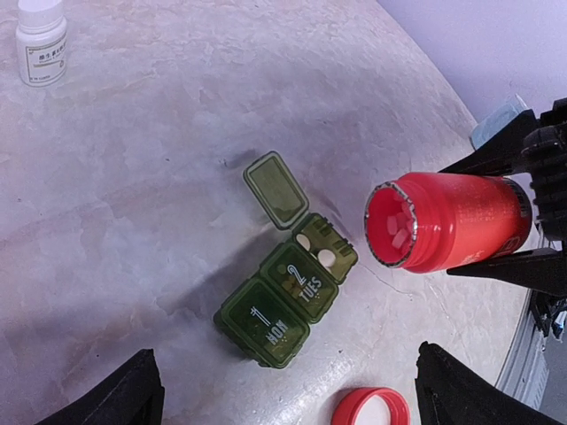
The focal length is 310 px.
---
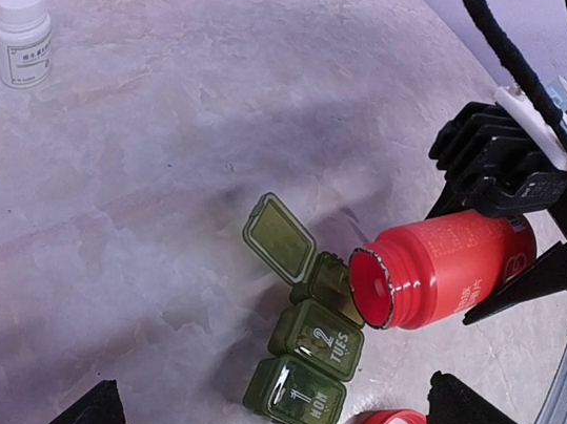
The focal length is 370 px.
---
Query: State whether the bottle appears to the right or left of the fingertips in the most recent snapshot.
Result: right
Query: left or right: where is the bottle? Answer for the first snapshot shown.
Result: right
